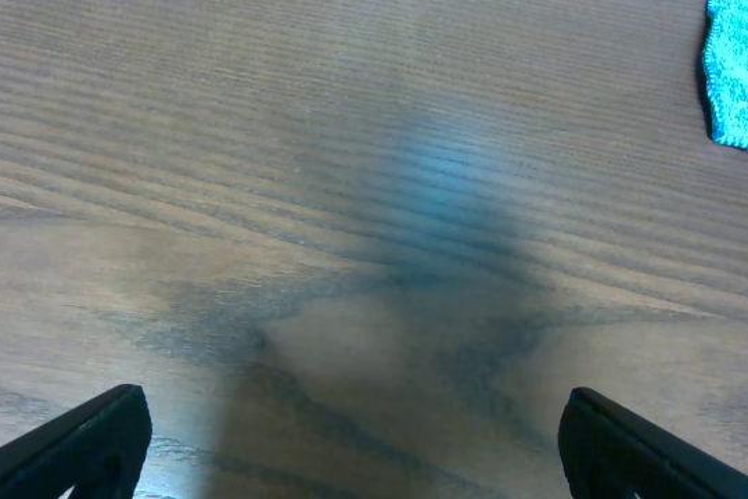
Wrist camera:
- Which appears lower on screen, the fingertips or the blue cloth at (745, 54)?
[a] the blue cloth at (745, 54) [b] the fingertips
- [b] the fingertips
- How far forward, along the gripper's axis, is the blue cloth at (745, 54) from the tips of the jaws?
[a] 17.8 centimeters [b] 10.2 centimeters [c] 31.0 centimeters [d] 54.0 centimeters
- [a] 17.8 centimeters
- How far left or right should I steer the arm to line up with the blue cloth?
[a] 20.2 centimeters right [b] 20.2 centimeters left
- [a] 20.2 centimeters right
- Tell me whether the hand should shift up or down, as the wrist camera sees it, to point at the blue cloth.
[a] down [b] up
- [b] up
